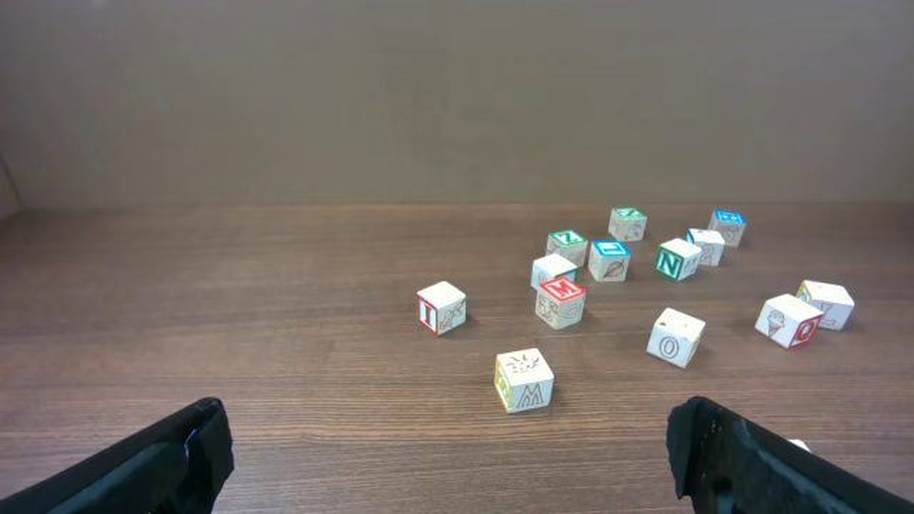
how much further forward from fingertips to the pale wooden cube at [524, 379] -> 17.0 centimetres.
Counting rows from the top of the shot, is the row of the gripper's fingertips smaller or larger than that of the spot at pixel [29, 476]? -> Smaller.
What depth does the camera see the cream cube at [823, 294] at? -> 39.2 centimetres.
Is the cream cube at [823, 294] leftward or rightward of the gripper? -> Right.
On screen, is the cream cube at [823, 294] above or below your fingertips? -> Above.
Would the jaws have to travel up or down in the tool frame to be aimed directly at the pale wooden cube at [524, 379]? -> Down.
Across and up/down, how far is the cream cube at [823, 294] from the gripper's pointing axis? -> 31.3 centimetres right / 12.8 centimetres down.
